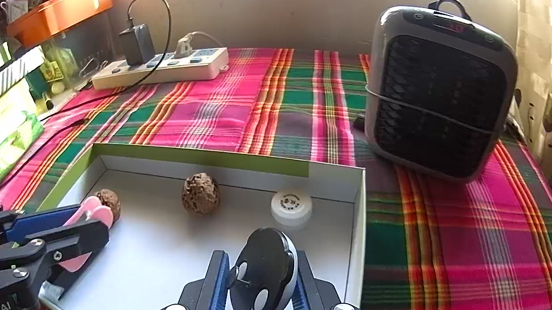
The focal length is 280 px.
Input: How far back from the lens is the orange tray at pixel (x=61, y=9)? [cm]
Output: About 35 centimeters from the camera.
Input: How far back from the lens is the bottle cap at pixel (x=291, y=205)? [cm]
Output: About 18 centimeters from the camera.
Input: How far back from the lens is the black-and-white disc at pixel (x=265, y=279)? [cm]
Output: About 10 centimeters from the camera.
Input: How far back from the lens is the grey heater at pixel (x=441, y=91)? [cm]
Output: About 15 centimeters from the camera.
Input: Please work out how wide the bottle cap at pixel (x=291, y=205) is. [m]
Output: I'd put it at 0.03 meters.
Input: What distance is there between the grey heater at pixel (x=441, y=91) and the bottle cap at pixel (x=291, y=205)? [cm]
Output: It's about 13 centimeters.
